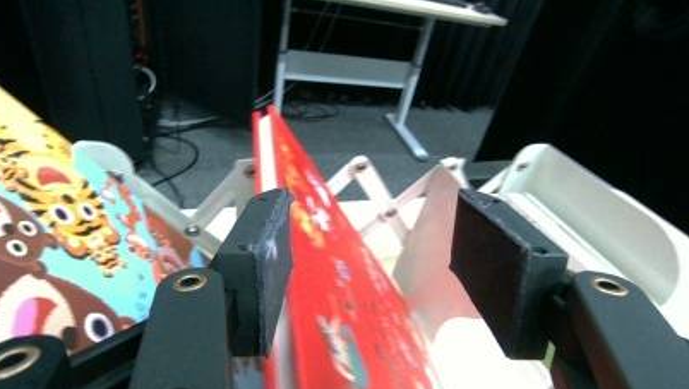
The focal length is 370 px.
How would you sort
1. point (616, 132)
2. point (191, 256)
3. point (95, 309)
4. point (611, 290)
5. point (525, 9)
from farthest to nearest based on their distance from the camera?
1. point (525, 9)
2. point (616, 132)
3. point (191, 256)
4. point (95, 309)
5. point (611, 290)

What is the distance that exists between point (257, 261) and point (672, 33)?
1719mm

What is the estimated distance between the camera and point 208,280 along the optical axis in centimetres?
6.3

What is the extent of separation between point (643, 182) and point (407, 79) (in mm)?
1177

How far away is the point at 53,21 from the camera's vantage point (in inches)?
42.09

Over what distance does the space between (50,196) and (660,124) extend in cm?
165.8

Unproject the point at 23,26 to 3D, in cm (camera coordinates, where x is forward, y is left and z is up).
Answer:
(104.3, 91.7, 47.9)

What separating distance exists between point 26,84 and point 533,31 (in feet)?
5.776

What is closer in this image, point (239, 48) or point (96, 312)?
point (96, 312)

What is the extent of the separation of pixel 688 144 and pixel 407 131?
123.4cm

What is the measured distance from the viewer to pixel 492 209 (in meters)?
0.087

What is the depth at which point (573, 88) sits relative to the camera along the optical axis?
147.2cm

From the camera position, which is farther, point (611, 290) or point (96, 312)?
point (96, 312)

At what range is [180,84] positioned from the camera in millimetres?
1883

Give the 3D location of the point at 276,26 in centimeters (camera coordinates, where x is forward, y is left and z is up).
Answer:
(185.8, 34.1, 84.5)

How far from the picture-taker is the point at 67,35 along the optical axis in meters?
1.106

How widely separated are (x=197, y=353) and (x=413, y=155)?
2.021 metres

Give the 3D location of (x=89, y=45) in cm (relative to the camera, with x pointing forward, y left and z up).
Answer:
(115.0, 80.1, 46.9)

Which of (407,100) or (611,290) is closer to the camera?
(611,290)

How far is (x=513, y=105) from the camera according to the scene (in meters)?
1.519

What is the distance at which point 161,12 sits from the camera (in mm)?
1740

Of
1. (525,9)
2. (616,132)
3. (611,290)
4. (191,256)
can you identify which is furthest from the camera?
(525,9)

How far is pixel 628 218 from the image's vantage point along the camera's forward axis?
0.257 m
